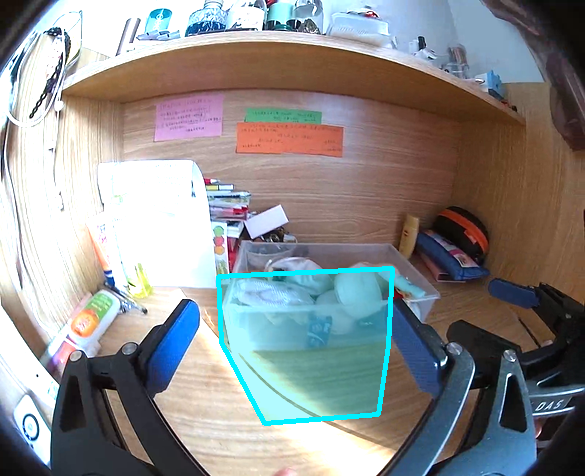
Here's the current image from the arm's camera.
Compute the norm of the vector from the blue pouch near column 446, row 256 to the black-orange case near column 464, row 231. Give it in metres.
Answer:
0.074
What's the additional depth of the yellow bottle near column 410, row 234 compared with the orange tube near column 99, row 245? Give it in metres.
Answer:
0.171
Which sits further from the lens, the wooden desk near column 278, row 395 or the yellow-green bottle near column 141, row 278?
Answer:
yellow-green bottle
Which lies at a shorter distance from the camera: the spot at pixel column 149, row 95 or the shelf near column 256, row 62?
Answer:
shelf near column 256, row 62
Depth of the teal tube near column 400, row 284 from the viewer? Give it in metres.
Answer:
0.254
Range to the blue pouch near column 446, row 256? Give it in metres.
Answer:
0.369
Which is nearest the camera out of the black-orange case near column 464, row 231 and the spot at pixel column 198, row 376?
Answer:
spot at pixel column 198, row 376
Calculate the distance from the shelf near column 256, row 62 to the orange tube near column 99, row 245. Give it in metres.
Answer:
0.382
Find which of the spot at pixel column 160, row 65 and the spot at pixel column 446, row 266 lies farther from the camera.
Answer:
spot at pixel column 446, row 266
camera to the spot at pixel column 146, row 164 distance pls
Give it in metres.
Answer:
0.247
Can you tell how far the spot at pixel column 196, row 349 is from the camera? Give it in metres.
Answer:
0.237
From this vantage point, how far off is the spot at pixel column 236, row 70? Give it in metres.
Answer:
0.252
